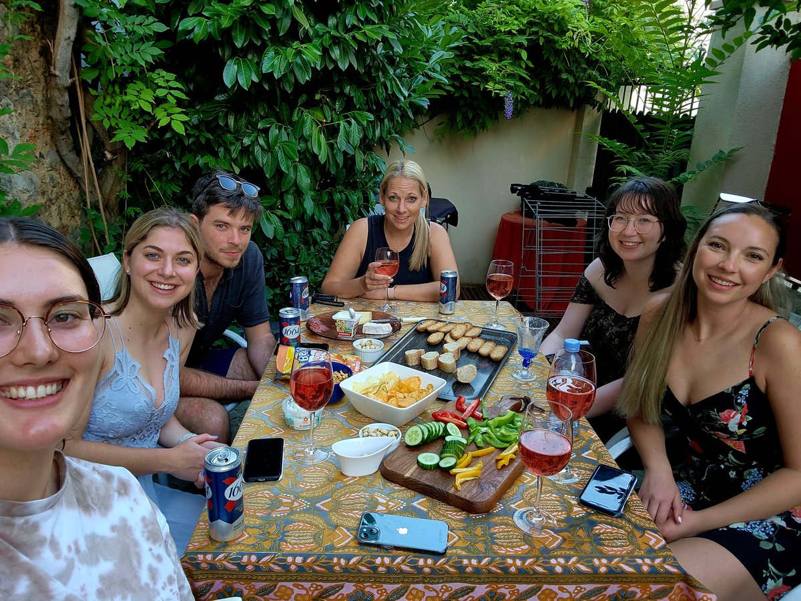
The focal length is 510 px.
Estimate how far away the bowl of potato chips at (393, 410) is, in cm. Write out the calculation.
Edges: (344, 379), (429, 407)
True size ≈ 28.6 cm
Size in the image = √((429 − 344)² + (407 − 379)²) = 89 px
Distance from the camera = focal length × true size ÷ size in the image = 510 × 28.6 ÷ 89 = 163.9 cm
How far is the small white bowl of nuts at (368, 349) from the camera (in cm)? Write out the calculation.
Edges: (353, 350), (383, 350)
True size ≈ 12.2 cm
Size in the image = 383 − 353 = 30 px
Distance from the camera = focal length × true size ÷ size in the image = 510 × 12.2 ÷ 30 = 207.4 cm
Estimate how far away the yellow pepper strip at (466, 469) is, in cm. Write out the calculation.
Edges: (450, 473), (483, 463)
True size ≈ 8.9 cm
Size in the image = √((483 − 450)² + (473 − 463)²) = 34 px
Distance from the camera = focal length × true size ÷ size in the image = 510 × 8.9 ÷ 34 = 133.5 cm
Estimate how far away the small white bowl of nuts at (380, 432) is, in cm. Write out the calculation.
Edges: (364, 426), (396, 447)
True size ≈ 11.5 cm
Size in the image = √((396 − 364)² + (447 − 426)²) = 38 px
Distance from the camera = focal length × true size ÷ size in the image = 510 × 11.5 ÷ 38 = 154.3 cm
